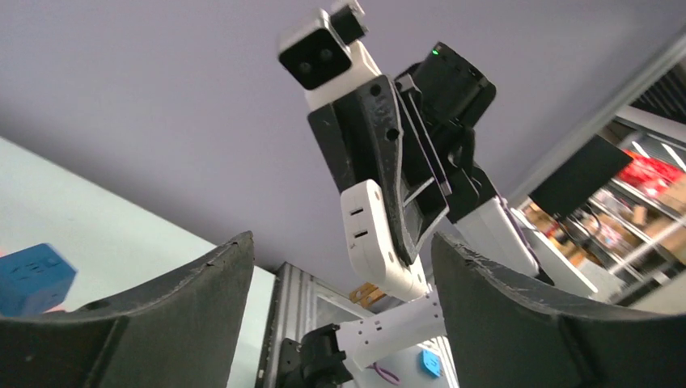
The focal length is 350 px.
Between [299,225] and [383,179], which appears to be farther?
[299,225]

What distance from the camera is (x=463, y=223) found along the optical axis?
383 millimetres

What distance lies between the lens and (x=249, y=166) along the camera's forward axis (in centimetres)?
71.1

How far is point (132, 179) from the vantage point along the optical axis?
0.700 m

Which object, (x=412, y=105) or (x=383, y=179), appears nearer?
(x=383, y=179)

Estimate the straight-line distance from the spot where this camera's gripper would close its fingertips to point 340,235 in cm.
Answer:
67.1

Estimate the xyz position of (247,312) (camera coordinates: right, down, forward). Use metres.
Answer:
(-0.186, 0.225, 0.662)

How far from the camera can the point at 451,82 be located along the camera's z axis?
289 millimetres

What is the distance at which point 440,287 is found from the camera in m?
0.131

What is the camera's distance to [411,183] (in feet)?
0.756

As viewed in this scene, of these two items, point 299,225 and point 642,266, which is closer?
point 299,225

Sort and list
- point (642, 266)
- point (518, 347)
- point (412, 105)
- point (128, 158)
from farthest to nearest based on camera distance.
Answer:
point (642, 266) > point (128, 158) > point (412, 105) > point (518, 347)

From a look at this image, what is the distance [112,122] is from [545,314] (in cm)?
76.6

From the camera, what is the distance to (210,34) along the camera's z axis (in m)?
0.588

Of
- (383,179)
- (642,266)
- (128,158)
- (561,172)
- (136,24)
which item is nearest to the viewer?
(383,179)

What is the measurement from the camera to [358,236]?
6.67 inches

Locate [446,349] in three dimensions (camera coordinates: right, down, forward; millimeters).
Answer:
(294, 450, 1004)

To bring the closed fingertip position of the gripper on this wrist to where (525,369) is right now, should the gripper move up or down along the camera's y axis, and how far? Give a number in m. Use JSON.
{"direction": "down", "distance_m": 0.017}

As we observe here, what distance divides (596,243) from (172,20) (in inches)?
167.66

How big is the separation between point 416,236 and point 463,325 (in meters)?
0.092

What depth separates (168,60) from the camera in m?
0.602

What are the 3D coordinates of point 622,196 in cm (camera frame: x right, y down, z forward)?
(291.9, 1.6, 363.2)

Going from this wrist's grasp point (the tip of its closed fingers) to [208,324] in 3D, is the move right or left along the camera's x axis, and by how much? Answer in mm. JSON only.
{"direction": "left", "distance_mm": 37}

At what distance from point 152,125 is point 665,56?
0.982 meters

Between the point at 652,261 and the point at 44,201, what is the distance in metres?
4.507

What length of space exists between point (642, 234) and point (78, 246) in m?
4.352

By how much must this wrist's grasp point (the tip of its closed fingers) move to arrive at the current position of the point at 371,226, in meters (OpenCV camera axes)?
(0.014, -0.004, 0.017)
